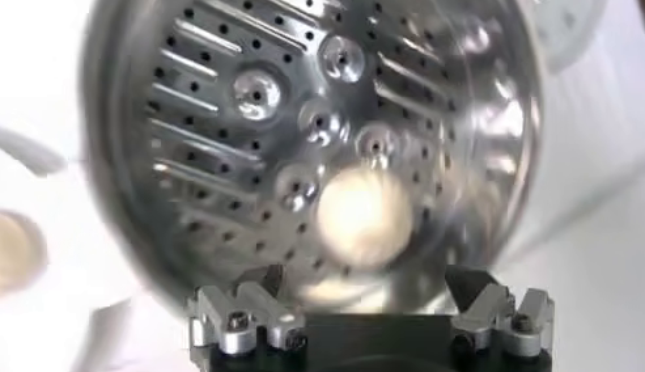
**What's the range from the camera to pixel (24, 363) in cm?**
43.6 cm or so.

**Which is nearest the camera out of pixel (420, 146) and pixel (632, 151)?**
The closer one is pixel (420, 146).

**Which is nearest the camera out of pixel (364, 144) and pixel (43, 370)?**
Pixel (364, 144).

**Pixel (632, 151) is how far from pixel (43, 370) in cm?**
Straight line: 73.6 cm.

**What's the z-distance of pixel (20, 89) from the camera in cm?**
The depth is 42.3 cm.

